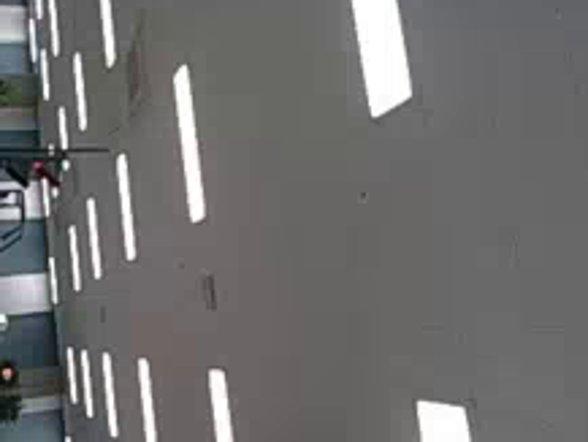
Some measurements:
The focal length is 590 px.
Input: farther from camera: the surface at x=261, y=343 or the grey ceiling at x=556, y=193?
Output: surface at x=261, y=343
